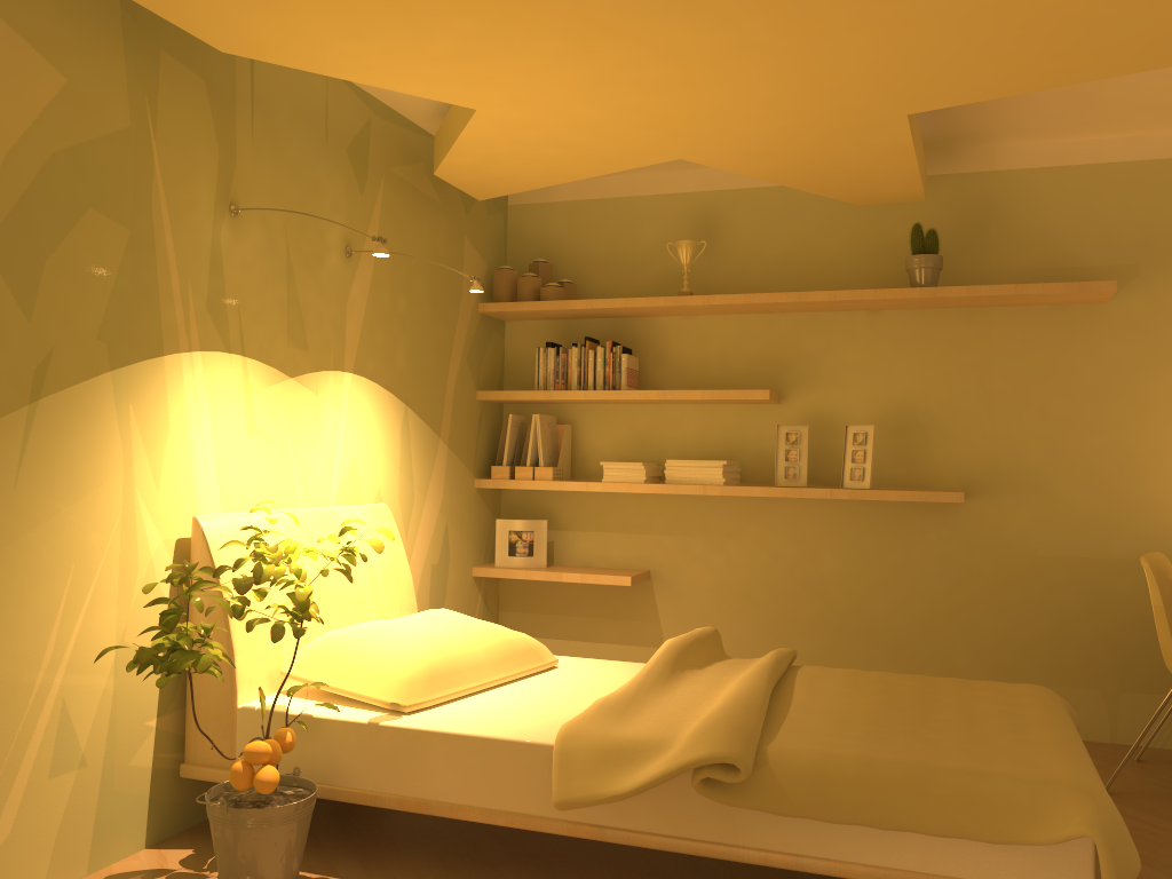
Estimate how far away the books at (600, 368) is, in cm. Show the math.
Edge pixels: (600, 346), (599, 390)
True span ≈ 19.9 cm
Span in the image = √((600 − 599)² + (390 − 346)²) = 44 px
Focal length ≈ 1010 px
Depth = focal length × true span ÷ span in the image = 1010 × 19.9 ÷ 44 = 456.8 cm
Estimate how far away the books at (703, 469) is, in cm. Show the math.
Edge pixels: (665, 469), (741, 469)
True span ≈ 33.1 cm
Span in the image = 741 − 665 = 76 px
Depth = focal length × true span ÷ span in the image = 1010 × 33.1 ÷ 76 = 439.9 cm
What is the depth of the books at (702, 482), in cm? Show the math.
Edge pixels: (664, 481), (739, 482)
True span ≈ 32.6 cm
Span in the image = √((739 − 664)² + (482 − 481)²) = 75 px
Depth = focal length × true span ÷ span in the image = 1010 × 32.6 ÷ 75 = 439.0 cm
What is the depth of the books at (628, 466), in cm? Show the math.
Edge pixels: (601, 464), (659, 466)
True span ≈ 26.0 cm
Span in the image = √((659 − 601)² + (466 − 464)²) = 58 px
Depth = focal length × true span ÷ span in the image = 1010 × 26.0 ÷ 58 = 452.8 cm
